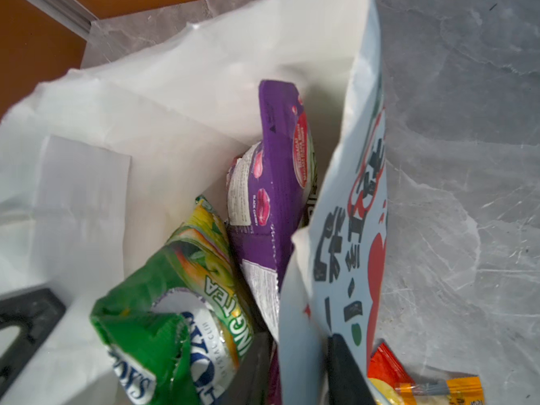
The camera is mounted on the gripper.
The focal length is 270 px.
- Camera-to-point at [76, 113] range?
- about 13.4 centimeters
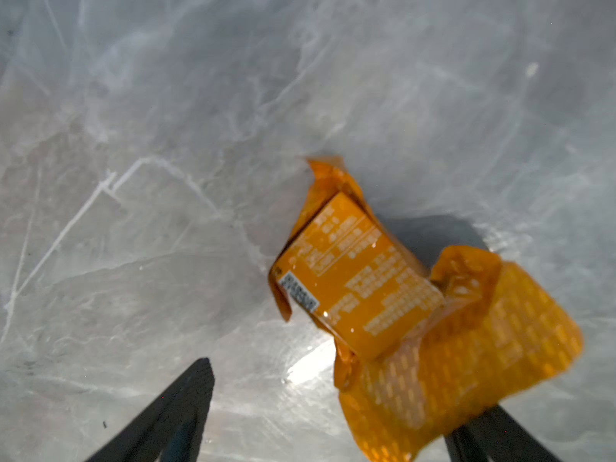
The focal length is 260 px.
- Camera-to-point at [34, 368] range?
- about 14.5 centimeters
